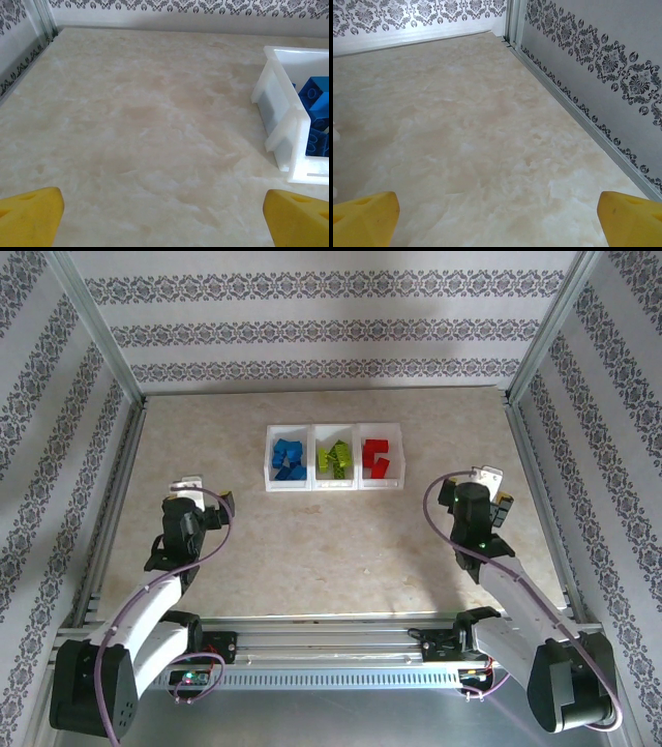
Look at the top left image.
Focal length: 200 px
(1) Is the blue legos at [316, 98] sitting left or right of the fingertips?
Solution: right
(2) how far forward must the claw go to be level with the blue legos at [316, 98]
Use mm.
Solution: 178 mm
